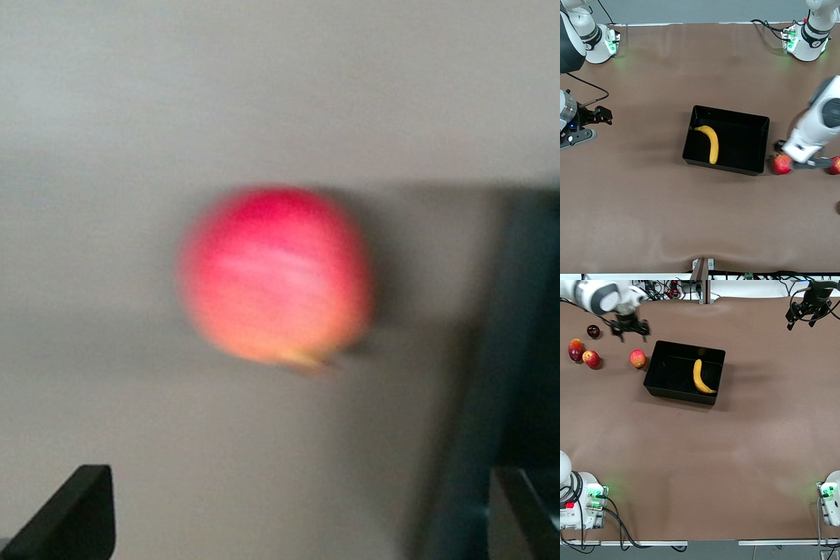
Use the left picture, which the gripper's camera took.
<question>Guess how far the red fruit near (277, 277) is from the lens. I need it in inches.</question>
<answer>10.0 in</answer>
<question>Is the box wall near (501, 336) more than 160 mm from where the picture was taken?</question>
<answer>yes</answer>
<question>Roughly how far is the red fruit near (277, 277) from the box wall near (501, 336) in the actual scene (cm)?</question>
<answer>13.2 cm</answer>
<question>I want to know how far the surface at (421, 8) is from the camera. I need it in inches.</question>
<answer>11.3 in</answer>
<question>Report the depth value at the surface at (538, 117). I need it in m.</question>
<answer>0.290 m</answer>
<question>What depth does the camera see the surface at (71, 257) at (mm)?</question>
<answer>340 mm</answer>
